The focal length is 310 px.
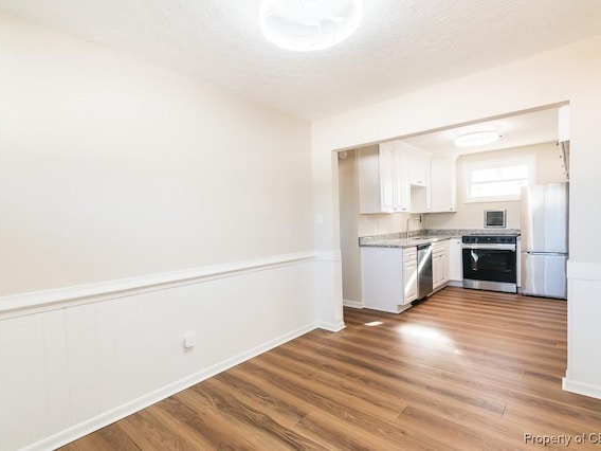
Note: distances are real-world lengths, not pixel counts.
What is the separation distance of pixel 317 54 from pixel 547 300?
485cm

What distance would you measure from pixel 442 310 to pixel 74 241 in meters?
4.14

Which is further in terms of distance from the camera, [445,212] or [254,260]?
[445,212]

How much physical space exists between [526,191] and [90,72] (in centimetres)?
560

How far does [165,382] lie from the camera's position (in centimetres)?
226

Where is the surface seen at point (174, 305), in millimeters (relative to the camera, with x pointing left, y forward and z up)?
(947, 2316, -597)

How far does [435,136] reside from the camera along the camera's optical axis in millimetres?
4447

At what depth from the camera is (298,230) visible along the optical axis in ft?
11.3

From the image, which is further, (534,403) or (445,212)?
(445,212)

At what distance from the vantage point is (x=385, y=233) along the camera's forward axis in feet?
16.9

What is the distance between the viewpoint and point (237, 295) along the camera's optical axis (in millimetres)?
2783

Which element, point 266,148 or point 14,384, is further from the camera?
point 266,148

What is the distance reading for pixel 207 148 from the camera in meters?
2.57

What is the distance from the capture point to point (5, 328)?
1.61 metres

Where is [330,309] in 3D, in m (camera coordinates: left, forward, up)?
(-0.34, 3.55, -0.96)

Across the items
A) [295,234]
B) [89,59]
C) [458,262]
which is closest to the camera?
[89,59]

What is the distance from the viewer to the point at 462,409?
201 cm

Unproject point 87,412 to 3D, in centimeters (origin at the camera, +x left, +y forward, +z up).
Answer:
(130, 188, -113)

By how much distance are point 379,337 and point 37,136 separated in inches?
128

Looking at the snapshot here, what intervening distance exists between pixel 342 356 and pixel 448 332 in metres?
1.29

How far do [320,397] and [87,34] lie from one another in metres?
2.77

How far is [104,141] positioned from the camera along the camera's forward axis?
1984 millimetres

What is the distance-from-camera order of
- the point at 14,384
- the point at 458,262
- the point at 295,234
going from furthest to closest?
1. the point at 458,262
2. the point at 295,234
3. the point at 14,384
